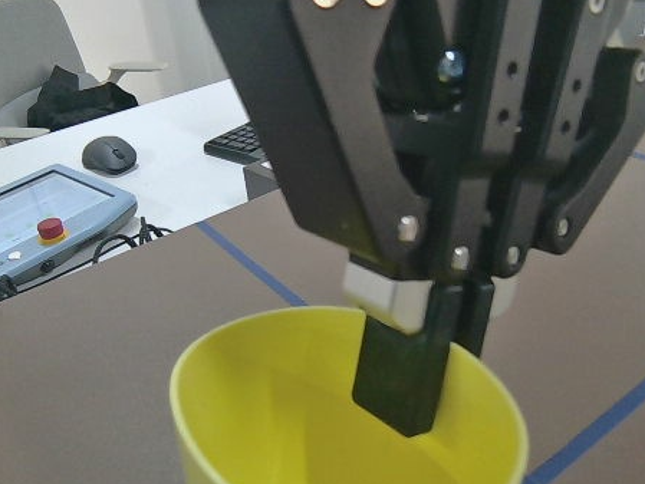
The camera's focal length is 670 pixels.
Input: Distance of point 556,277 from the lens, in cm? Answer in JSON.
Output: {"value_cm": 52.6}
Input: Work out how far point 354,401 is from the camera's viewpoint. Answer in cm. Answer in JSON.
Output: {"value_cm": 17.2}
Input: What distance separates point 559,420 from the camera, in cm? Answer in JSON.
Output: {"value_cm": 40.7}
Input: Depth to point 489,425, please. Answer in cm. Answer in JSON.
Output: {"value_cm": 15.1}
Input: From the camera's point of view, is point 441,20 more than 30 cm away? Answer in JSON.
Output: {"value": false}
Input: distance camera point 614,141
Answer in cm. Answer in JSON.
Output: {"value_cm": 17.5}
